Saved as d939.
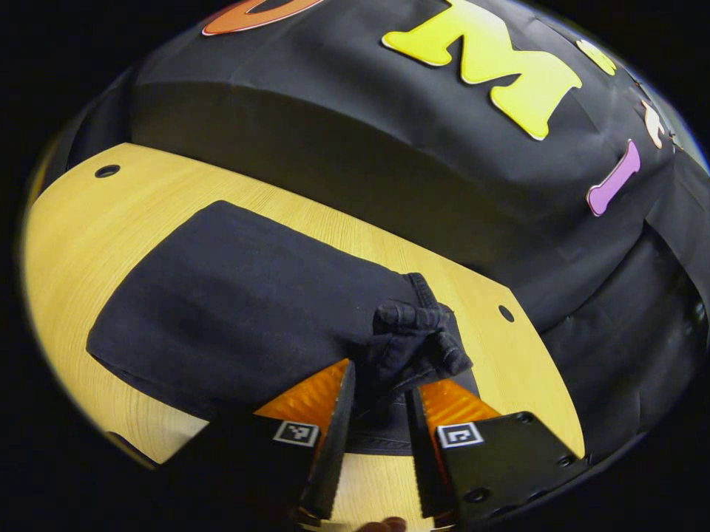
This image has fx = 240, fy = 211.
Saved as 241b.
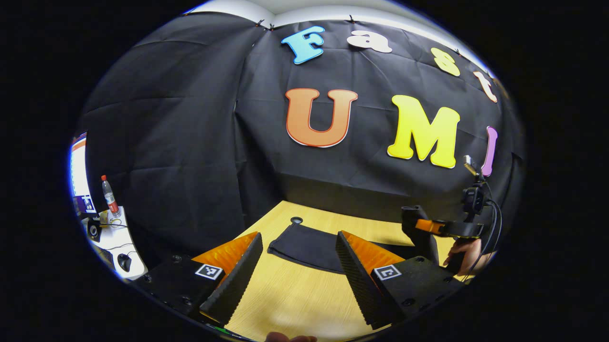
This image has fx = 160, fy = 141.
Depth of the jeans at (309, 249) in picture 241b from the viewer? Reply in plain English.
From the lens, the jeans at (309, 249) in picture 241b is about 40.7cm away.
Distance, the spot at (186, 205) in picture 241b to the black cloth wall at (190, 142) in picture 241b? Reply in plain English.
The vector from the spot at (186, 205) in picture 241b to the black cloth wall at (190, 142) in picture 241b has a length of 32.3cm.
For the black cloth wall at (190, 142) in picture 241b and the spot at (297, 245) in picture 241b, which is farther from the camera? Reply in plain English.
Between the black cloth wall at (190, 142) in picture 241b and the spot at (297, 245) in picture 241b, the more distant from the lens is the black cloth wall at (190, 142) in picture 241b.
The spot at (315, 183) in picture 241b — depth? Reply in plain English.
Relative to the camera, the spot at (315, 183) in picture 241b sits at a depth of 69.4cm.
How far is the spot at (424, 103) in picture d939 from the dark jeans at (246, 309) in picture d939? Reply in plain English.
A string stretched from the spot at (424, 103) in picture d939 to the dark jeans at (246, 309) in picture d939 would measure 37.5cm.
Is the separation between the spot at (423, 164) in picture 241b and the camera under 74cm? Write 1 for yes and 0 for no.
1
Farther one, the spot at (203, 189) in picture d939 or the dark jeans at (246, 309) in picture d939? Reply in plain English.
Of the two, the spot at (203, 189) in picture d939 and the dark jeans at (246, 309) in picture d939, the farther is the spot at (203, 189) in picture d939.
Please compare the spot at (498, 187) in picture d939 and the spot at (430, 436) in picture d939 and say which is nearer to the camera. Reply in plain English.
The nearer to the camera, of the spot at (498, 187) in picture d939 and the spot at (430, 436) in picture d939, is the spot at (430, 436) in picture d939.
